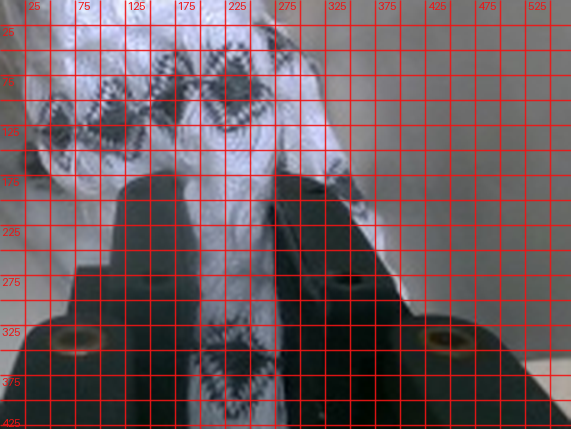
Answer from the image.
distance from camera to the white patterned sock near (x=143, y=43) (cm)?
Approx. 10.1 centimeters
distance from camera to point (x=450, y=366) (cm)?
Approx. 7.3 centimeters
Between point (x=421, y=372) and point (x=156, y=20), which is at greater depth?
Point (x=156, y=20)
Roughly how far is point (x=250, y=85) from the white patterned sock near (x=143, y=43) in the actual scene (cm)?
Approx. 1.7 centimeters
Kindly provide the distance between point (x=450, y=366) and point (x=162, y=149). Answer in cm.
Approx. 5.0 centimeters
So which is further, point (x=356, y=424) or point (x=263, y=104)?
Point (x=263, y=104)
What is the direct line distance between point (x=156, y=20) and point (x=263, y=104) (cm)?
Approx. 2.0 centimeters
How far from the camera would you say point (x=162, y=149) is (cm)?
Approx. 10.1 centimeters
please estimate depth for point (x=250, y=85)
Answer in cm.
Approx. 10.3 centimeters
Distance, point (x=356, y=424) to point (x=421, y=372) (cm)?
Approx. 1.6 centimeters
